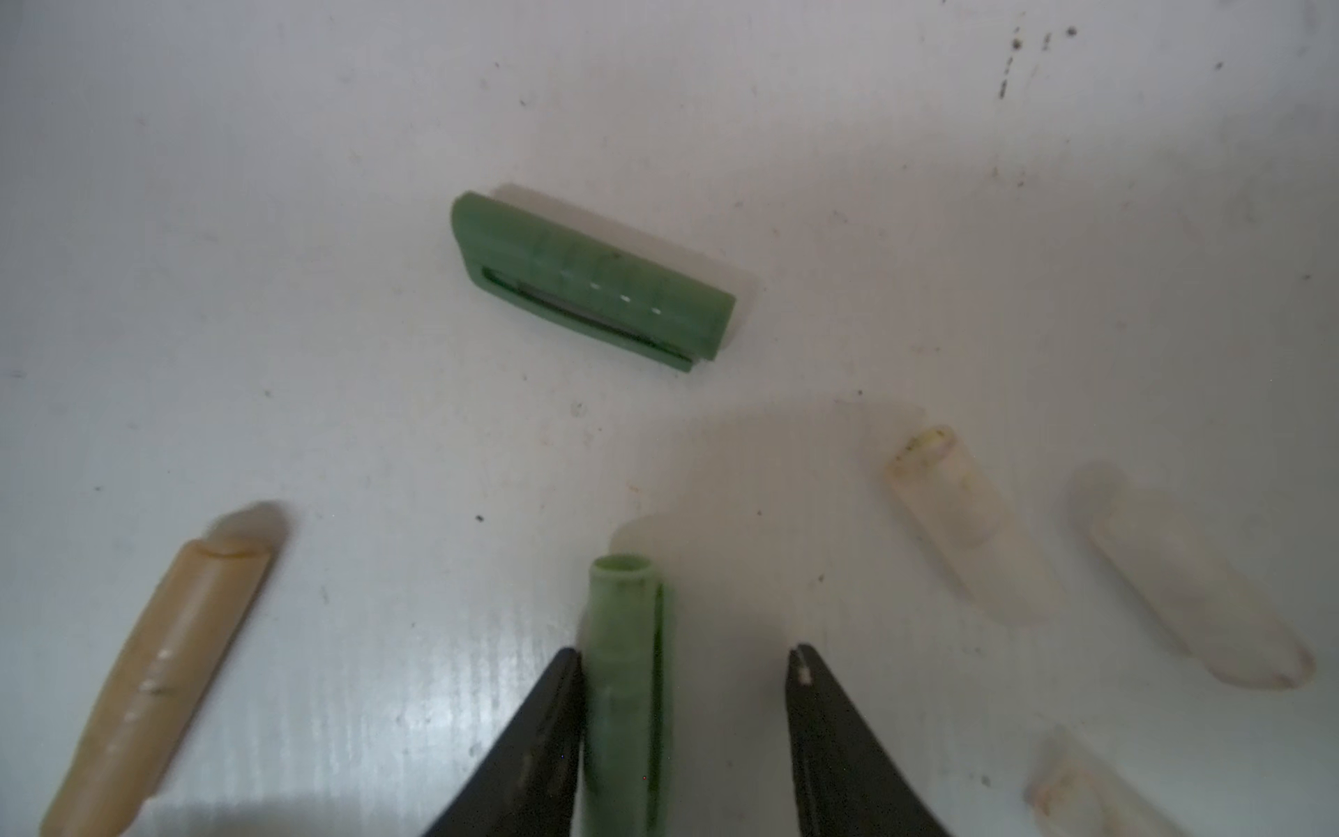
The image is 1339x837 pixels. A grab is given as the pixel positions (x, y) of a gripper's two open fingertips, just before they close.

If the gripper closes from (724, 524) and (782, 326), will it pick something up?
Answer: No

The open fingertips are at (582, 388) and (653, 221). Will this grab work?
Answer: Yes

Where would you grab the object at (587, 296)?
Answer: [[554, 387], [627, 199]]

